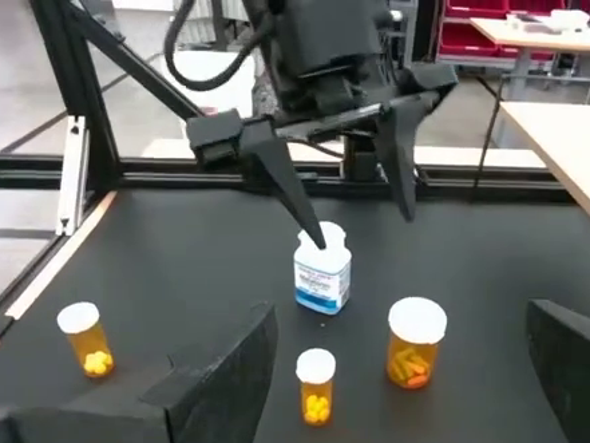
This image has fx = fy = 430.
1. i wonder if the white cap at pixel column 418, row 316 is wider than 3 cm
Yep.
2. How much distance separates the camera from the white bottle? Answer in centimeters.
Approx. 39.8 cm.
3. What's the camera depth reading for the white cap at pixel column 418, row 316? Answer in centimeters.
Approx. 34.6 cm.
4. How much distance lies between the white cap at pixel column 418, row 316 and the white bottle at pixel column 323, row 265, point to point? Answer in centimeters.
Approx. 10.3 cm.
